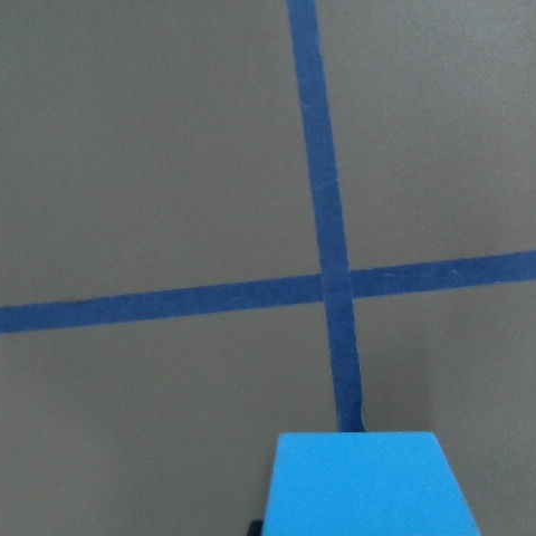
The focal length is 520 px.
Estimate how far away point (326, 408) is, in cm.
18.4
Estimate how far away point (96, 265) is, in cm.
19.1
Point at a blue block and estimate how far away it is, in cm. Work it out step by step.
Position in the image: (373, 482)
Edges: (271, 484), (457, 484)
Size in pixels = 457 - 271 = 186 px
Physical size ≈ 4.4 cm
Depth = focal length · physical size / size in pixels = 520 · 4.4 / 186 = 12.3 cm
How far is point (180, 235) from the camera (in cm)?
18.8
